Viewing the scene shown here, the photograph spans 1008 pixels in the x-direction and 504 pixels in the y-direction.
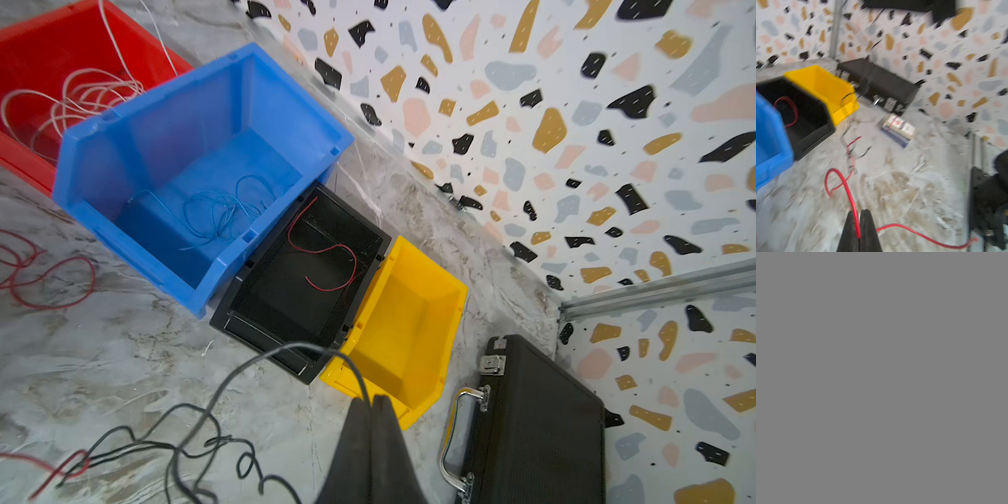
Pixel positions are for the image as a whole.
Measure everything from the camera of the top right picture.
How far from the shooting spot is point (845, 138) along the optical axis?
0.37m

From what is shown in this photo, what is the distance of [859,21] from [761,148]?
2.161ft

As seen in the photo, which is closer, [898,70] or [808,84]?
[808,84]

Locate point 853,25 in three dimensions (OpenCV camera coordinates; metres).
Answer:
(-0.140, -0.439, 0.713)

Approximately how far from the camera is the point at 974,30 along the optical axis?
1.806 feet

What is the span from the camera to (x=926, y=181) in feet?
1.24

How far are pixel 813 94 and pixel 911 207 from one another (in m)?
0.31

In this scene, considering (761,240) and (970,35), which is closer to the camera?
(761,240)

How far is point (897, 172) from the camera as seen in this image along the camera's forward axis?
1.176 ft

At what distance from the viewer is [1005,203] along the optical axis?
0.35 meters

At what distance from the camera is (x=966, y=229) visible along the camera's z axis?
327mm

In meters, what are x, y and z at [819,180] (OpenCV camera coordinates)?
(-0.119, 0.095, 0.270)

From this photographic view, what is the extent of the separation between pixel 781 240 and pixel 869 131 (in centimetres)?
28.8

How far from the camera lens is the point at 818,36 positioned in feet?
2.14

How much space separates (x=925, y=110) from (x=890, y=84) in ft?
0.76

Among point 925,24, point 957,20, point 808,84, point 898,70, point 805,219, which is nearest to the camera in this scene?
point 805,219

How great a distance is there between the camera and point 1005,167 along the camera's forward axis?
34.5cm

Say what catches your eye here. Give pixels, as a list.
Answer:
- red cable [853, 204]
